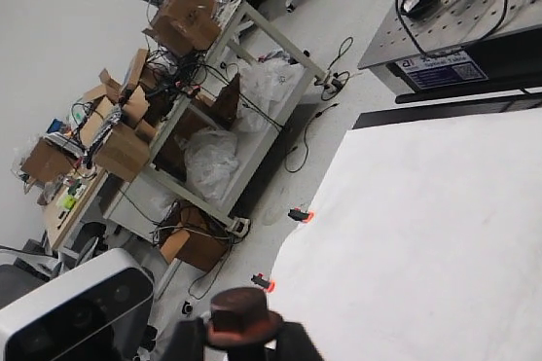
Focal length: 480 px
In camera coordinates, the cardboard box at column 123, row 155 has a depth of 7 feet.
